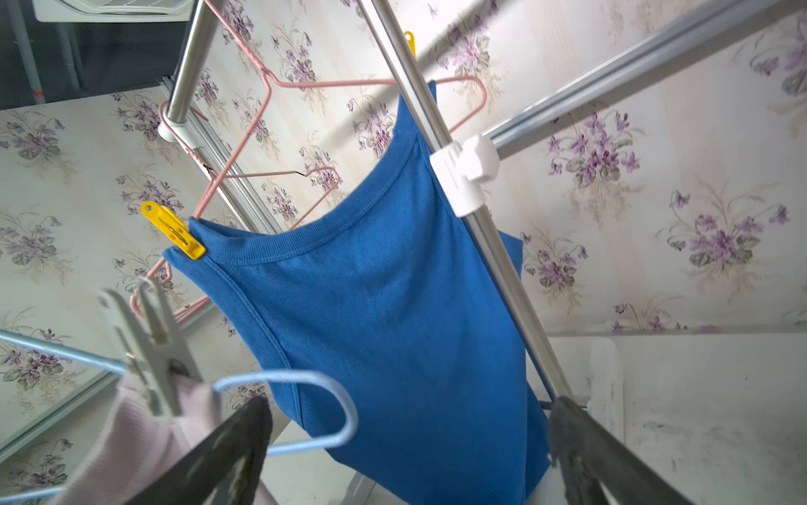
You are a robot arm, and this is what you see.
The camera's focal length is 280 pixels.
In the end effector's frame, what displacement reaches the yellow clothespin at (158, 214)? Roughly is fine.
Answer:
Left by 208mm; up by 8mm; forward by 158mm.
How far past the fingertips, in the pointing direction, is the rack pole at (497, 258)? Roughly is fine.
Answer:
Approximately 151mm.
Tell me whether the rack pole at (497, 258) sits left of the fingers.
Answer:
No.
